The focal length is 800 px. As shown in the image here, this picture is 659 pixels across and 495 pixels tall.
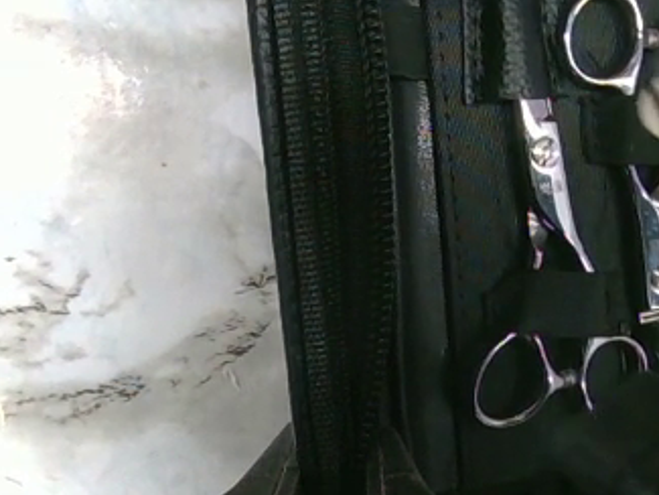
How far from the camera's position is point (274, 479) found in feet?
0.367

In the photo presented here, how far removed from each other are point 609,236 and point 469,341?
51 mm

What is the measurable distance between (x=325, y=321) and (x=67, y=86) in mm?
102

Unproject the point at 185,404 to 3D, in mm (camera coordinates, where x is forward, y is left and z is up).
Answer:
(210, 38, -42)

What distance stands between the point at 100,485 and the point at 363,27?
0.450 ft

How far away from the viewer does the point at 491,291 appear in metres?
0.215

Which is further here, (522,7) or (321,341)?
(522,7)

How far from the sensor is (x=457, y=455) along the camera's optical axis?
21.7cm

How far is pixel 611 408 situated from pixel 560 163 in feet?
0.372

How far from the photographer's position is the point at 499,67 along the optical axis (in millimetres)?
208

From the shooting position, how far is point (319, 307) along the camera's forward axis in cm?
13.4

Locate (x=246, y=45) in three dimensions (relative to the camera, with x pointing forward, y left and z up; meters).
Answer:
(0.206, 0.020, 0.049)

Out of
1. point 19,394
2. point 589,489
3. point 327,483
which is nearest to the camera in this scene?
point 589,489

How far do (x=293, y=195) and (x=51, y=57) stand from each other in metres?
0.092

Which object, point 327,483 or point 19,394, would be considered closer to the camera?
point 327,483

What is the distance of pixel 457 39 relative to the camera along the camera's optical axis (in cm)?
21.0

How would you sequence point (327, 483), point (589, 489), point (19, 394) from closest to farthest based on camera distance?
point (589, 489)
point (327, 483)
point (19, 394)

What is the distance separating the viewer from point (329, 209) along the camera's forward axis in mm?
138

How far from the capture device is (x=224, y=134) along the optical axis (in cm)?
20.7

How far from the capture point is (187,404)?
0.691ft

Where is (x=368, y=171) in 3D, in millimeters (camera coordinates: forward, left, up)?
(142, -7, 13)

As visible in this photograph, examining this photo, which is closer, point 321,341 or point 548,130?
point 321,341

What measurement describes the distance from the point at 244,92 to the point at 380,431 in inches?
4.06
